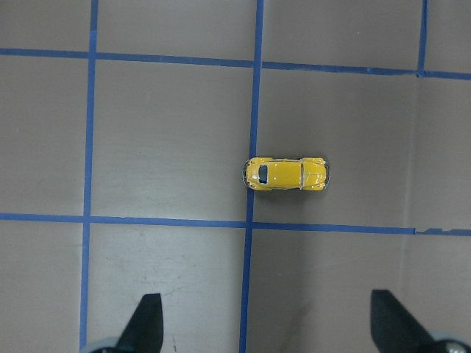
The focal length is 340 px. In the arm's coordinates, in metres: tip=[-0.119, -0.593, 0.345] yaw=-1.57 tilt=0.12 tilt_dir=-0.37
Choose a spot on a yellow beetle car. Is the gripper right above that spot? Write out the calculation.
Yellow beetle car: at (266, 173)
Spot straight below the gripper: (237, 215)
Gap right in the picture ≈ 0.039 m
Gap up in the picture ≈ 0.063 m
Picture right, in the arm's axes = (cos(yaw), sin(yaw)) = (cos(-1.57), sin(-1.57)) = (0.001, -1.000)
Picture up, in the arm's axes = (-sin(yaw), cos(yaw)) = (1.000, 0.001)
Move = gap right · picture right + gap up · picture up = 0.039 · (0.001, -1.000) + 0.063 · (1.000, 0.001) = (0.063, -0.039) m
Goal = tip + move = (-0.119, -0.593) + (0.063, -0.039) = (-0.056, -0.632) m
Distance to move = √(0.063² + (-0.039)²) = 0.074 m
Lined up (within 0.02 m)? 0.074 ≥ 0.02, so no
